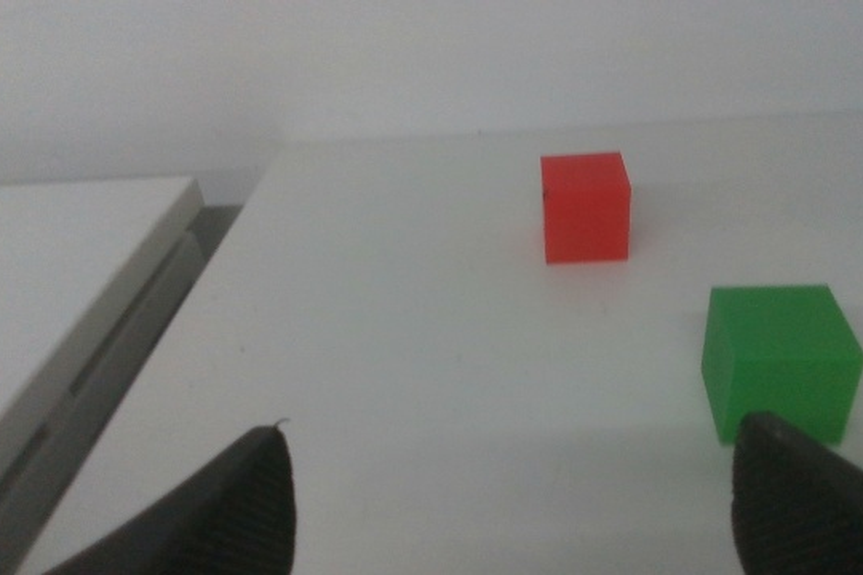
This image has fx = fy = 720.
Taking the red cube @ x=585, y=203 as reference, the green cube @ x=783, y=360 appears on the right side in the photo.
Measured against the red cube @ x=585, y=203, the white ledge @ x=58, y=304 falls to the left in the image.
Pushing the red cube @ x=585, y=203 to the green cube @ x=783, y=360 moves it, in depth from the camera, closer
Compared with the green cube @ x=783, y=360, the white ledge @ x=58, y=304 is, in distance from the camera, farther.
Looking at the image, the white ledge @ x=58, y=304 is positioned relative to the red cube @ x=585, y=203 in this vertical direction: down.
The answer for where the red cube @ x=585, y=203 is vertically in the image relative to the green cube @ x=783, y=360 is up.
